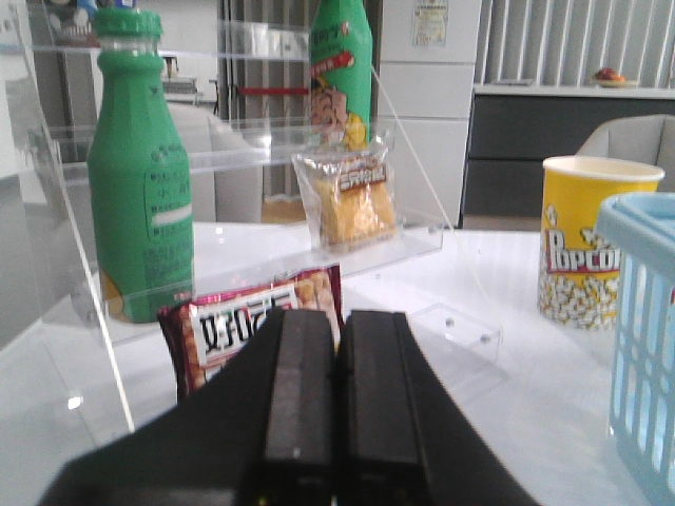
Could a parallel gripper set to 40 mm close around the bread at (353, 201)? Reply YES or NO.
Answer: NO
Please report the distance between the lens and the green bottle at (138, 179).
Answer: approx. 336 mm
please estimate depth for the popcorn cup at (591, 242)
Answer: approx. 554 mm
